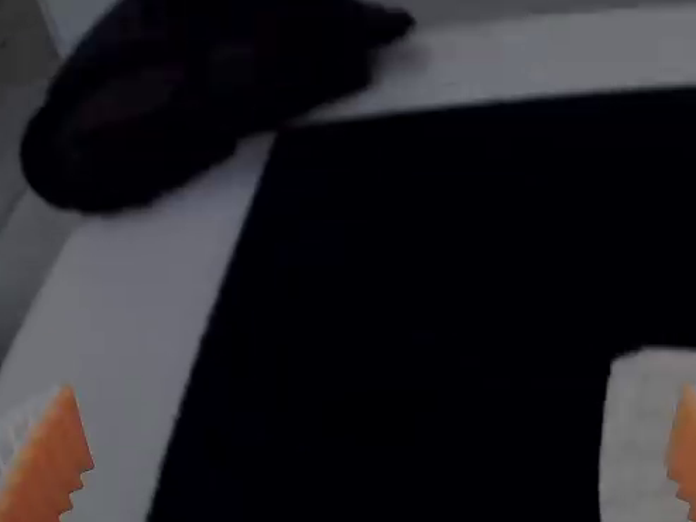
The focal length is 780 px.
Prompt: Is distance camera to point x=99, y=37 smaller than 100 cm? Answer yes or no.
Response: Yes.

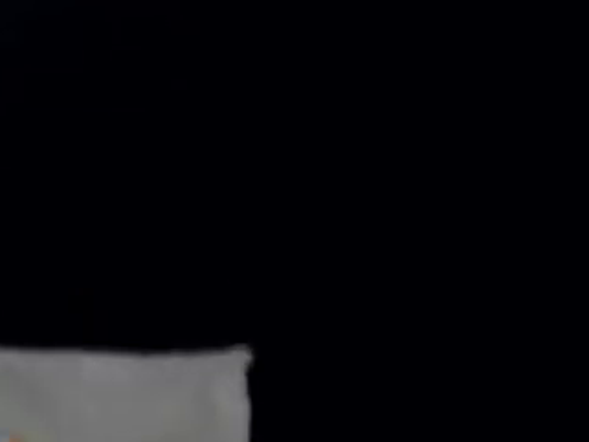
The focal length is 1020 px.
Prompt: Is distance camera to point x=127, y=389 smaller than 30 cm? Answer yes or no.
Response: No.

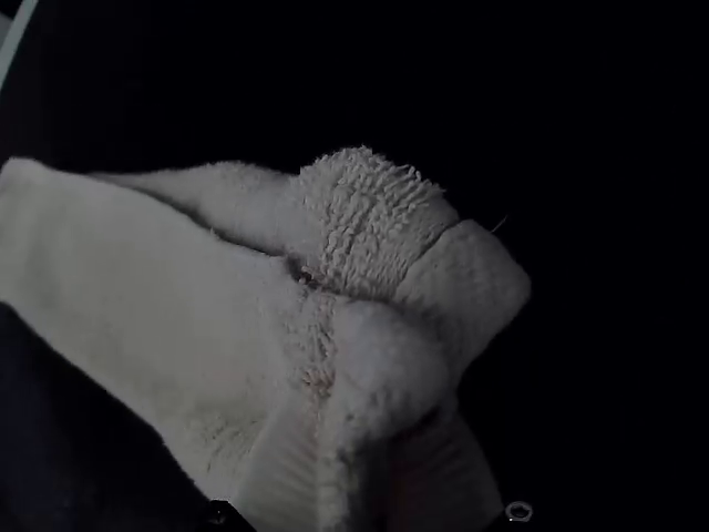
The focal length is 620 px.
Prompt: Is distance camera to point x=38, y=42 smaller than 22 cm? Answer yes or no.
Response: No.

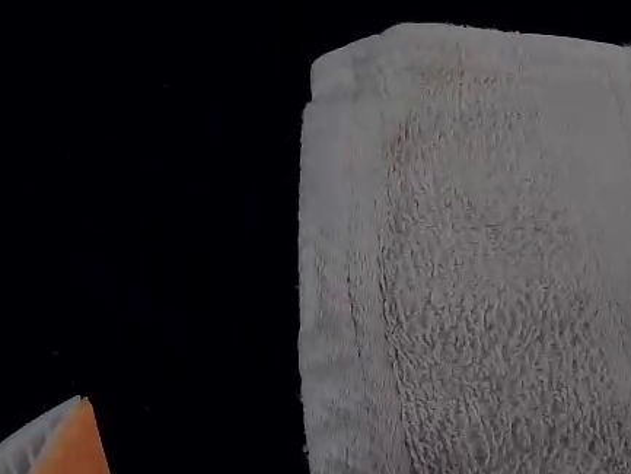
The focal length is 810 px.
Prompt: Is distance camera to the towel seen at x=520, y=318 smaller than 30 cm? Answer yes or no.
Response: Yes.

